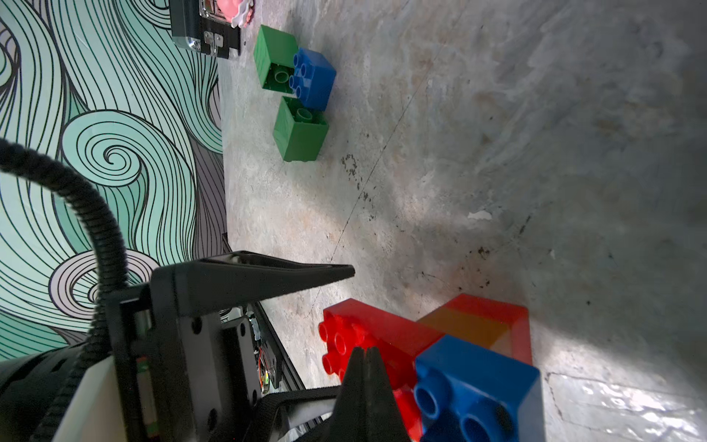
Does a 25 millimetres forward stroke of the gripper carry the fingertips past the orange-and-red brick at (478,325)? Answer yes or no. yes
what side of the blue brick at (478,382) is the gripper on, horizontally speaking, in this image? left
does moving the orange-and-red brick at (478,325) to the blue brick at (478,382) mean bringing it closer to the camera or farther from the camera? closer
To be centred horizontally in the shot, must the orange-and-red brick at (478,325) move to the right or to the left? left
